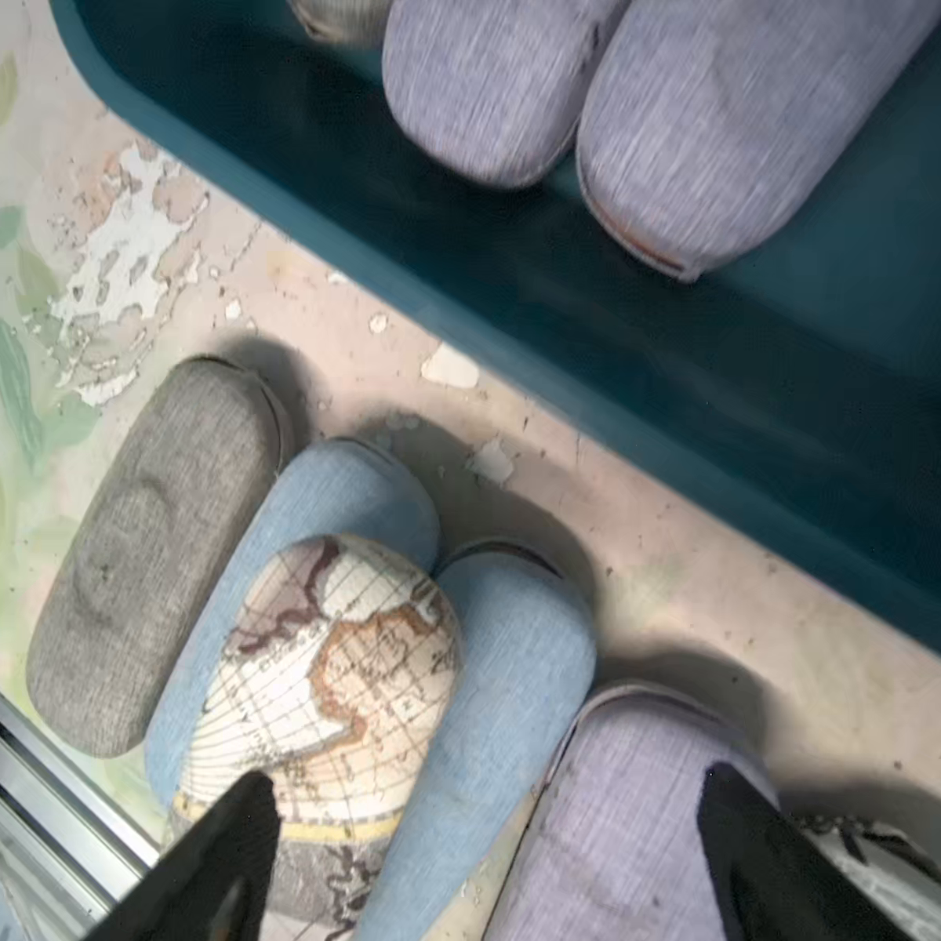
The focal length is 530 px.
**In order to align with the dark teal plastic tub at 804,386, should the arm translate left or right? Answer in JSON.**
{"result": "right"}

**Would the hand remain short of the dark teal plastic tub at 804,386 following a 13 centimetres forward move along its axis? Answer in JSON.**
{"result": false}

